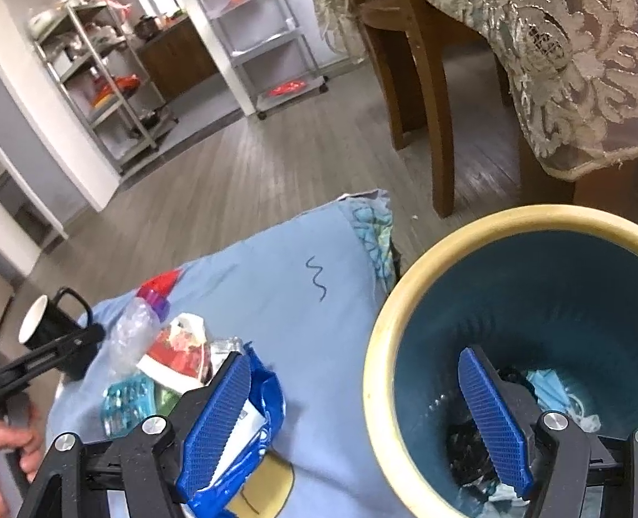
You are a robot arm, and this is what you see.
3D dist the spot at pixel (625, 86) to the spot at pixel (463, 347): 28 centimeters
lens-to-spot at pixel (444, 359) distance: 30 centimeters
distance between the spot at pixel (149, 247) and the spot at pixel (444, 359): 111 centimeters
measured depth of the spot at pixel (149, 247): 113 centimeters
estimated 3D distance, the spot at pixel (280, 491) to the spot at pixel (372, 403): 10 centimeters
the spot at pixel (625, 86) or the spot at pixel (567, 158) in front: The spot at pixel (625, 86)
